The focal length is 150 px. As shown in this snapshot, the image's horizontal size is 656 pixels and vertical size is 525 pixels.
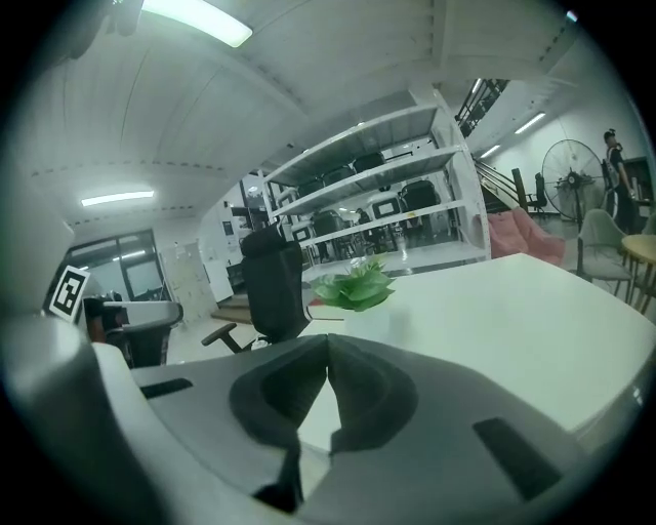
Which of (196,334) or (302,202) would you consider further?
(196,334)

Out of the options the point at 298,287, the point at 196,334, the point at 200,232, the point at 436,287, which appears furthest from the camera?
the point at 200,232

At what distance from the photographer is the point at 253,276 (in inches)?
36.22

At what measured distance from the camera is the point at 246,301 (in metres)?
3.04

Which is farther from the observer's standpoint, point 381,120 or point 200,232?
point 200,232

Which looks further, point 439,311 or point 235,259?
point 235,259

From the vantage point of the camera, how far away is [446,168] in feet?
4.01

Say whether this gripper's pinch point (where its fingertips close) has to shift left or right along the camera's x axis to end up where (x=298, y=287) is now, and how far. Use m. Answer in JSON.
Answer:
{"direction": "left", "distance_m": 0.144}

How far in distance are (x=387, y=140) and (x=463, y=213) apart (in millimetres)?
1083

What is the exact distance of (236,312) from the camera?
272.6 centimetres

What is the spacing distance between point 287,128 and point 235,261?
374.2 centimetres

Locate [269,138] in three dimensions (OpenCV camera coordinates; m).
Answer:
(-0.888, -1.850, 1.919)

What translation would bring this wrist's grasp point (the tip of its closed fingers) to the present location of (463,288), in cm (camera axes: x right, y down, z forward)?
(39.7, 2.9, 24.5)

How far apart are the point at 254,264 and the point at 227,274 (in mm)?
3391

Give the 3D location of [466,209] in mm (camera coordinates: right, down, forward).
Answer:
(1368, -491, 1163)

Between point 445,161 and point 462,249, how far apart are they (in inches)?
32.64

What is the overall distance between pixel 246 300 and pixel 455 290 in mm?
3579

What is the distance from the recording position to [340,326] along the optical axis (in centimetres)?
37.8

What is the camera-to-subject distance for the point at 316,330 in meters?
0.39

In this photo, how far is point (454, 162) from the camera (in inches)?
42.37

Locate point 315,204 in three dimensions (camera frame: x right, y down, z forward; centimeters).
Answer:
(-13.2, -61.0, 163.9)

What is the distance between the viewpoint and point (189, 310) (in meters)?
2.61

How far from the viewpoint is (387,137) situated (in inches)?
49.45

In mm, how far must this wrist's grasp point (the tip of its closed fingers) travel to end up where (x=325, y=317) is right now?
338

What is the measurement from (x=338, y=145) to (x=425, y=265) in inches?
51.62

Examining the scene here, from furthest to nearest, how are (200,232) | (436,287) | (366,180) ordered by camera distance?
(200,232), (366,180), (436,287)

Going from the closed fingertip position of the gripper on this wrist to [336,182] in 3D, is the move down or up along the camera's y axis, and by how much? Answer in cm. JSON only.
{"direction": "up", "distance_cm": 78.5}
